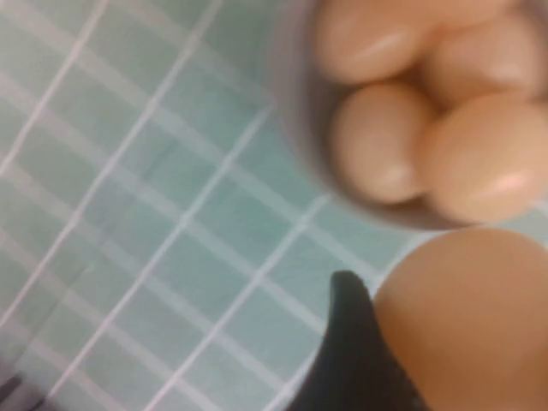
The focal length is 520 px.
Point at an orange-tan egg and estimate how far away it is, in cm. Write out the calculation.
Location: (495, 56)
Opposite edges: (480, 24), (488, 93)
Size in pixels = √((488 - 480)² + (93 - 24)²) = 69 px
Physical size ≈ 2.5 cm
Distance = focal length × physical size / size in pixels = 520 × 2.5 / 69 = 18.8 cm
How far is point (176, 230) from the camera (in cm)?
27.2
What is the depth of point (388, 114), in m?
0.206
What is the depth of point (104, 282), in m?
0.285
